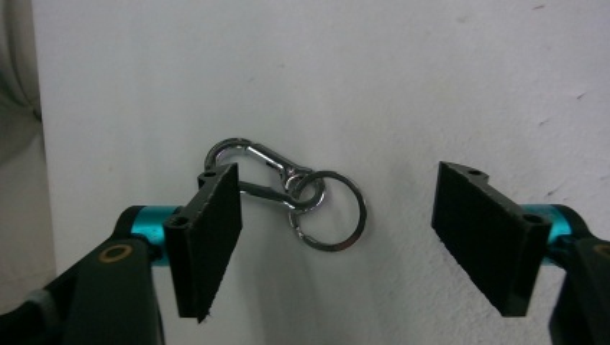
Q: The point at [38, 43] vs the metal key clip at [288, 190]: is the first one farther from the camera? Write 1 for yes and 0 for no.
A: 1
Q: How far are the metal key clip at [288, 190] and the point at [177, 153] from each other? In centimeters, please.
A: The straight-line distance between the metal key clip at [288, 190] and the point at [177, 153] is 5.1 cm.
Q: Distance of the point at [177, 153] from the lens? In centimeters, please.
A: The point at [177, 153] has a depth from the camera of 13.3 cm.
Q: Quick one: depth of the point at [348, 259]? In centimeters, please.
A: Relative to the camera, the point at [348, 259] sits at a depth of 11.9 cm.
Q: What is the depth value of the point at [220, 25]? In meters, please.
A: The point at [220, 25] sits 0.144 m from the camera.
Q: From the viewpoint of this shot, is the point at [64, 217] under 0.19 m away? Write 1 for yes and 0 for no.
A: 1
